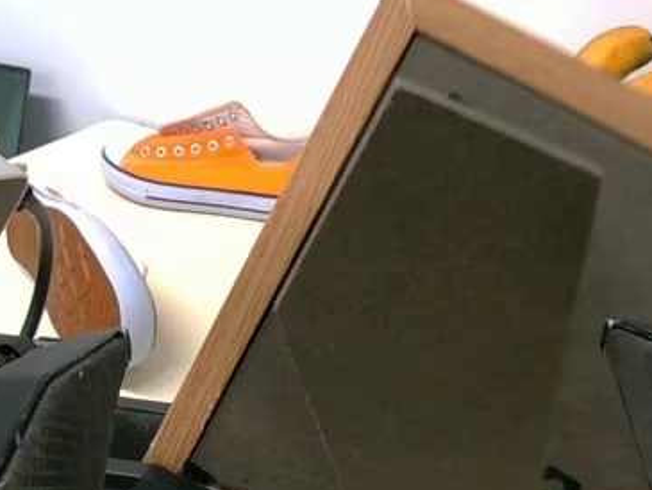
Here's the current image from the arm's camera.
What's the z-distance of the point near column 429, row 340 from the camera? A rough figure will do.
approx. 16cm
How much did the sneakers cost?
I can't tell the price of the sneakers from a photo.
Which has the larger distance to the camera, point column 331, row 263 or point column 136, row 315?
point column 136, row 315
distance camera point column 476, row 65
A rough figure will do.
approx. 15cm
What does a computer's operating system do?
It manages the computer's hardware and lets other programs run on it.
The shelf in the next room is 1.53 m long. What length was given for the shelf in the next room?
1.53 m
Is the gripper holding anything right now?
The wood-edged dark board sits between the gripper's fingers, but I can't tell for sure whether they are gripping it.
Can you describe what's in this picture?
A wood-edged board with a dark grey face tilts across the view, with an orange canvas sneaker and another shoe showing its brown sole on a pale table behind it, and something yellow like bananas at the upper right.
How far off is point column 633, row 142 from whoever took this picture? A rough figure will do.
approx. 15cm
